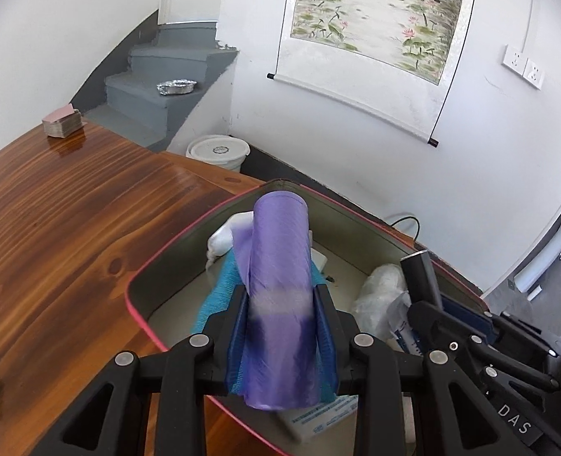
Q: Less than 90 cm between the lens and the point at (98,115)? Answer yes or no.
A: no
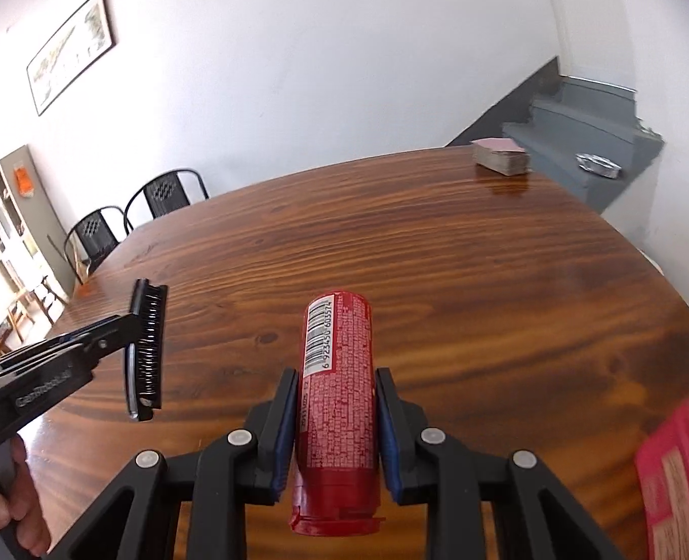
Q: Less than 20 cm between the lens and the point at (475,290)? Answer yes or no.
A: no
